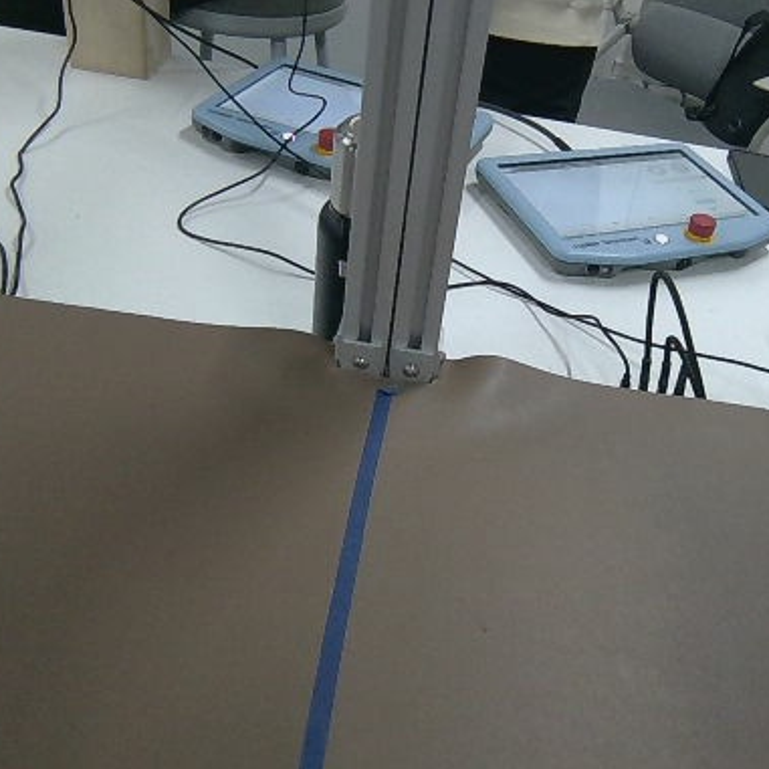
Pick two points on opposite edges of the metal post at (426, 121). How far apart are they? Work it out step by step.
True size: about 6.0 cm
Edges: (361, 112), (469, 127)
Size in the image = sqrt((469 - 361)^2 + (127 - 112)^2) = 109 px
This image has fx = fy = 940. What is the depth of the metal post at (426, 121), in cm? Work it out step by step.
Distance from the camera = focal length * true size / size in the image = 940 * 6.0 / 109 = 51.7 cm
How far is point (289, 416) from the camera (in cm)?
57.3
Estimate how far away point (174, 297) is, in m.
0.828
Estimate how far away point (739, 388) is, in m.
0.861
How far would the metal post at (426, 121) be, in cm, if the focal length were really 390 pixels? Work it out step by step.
Distance from the camera = focal length * true size / size in the image = 390 * 6.0 / 109 = 21.5 cm
